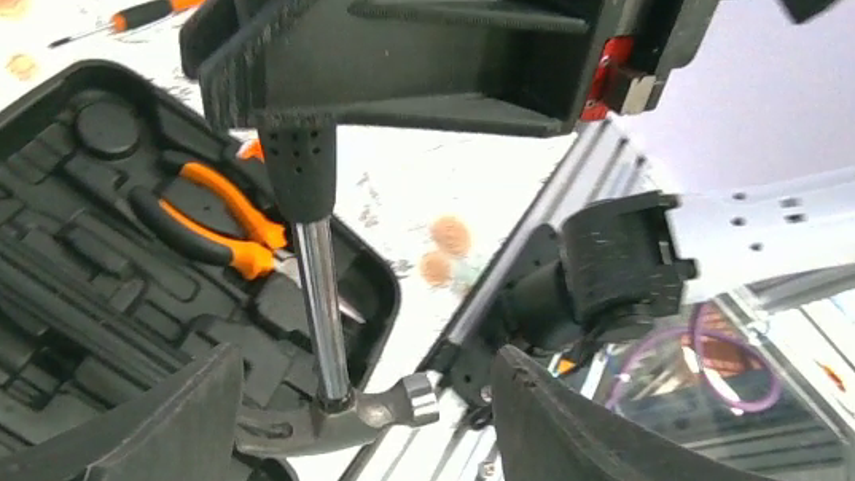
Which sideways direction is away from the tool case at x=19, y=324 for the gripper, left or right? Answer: right
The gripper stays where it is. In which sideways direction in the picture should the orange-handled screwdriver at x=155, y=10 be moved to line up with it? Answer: right
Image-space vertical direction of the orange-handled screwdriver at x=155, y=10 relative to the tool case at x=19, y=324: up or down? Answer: up
